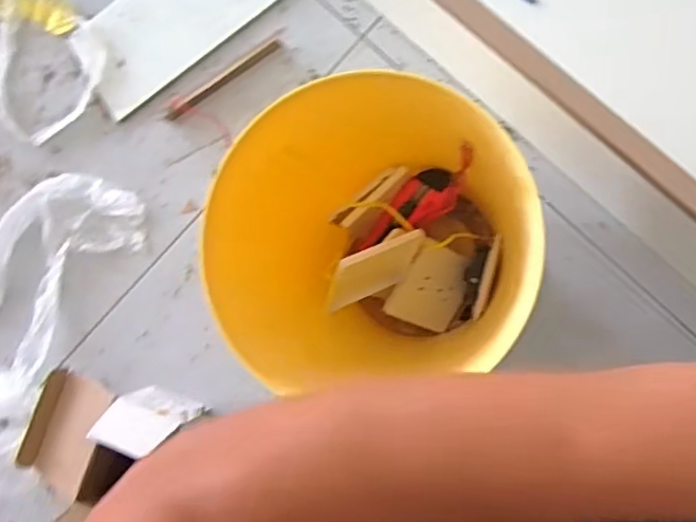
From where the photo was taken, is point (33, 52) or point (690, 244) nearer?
point (690, 244)

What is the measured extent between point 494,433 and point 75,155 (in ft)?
2.32

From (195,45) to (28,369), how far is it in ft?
1.46

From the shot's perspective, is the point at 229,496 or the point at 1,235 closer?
the point at 229,496

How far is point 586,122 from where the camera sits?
0.44 meters

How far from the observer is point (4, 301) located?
79.3 centimetres

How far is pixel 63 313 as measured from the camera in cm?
76.8

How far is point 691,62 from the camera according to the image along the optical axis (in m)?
0.43

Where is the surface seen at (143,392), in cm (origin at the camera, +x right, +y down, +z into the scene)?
(-23.6, 15.2, 70.9)

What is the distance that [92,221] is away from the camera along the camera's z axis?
2.491ft

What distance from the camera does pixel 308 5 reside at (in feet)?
2.28

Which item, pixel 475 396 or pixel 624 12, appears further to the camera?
pixel 624 12

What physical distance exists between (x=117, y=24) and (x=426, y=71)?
39.7cm

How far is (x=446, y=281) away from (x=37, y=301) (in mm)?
509

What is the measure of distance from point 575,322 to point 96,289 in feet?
1.89

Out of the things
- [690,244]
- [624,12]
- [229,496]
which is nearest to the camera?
[229,496]

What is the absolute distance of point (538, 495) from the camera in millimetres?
224

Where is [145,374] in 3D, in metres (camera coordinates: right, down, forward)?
(-0.244, 0.137, 0.740)

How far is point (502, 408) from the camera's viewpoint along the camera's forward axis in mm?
236

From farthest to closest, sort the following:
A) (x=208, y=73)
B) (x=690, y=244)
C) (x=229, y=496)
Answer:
(x=208, y=73) > (x=690, y=244) > (x=229, y=496)

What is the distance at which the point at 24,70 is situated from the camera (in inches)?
31.39

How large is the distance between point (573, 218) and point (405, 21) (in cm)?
29.2

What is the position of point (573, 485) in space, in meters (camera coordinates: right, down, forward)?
(0.085, 0.084, 0.220)
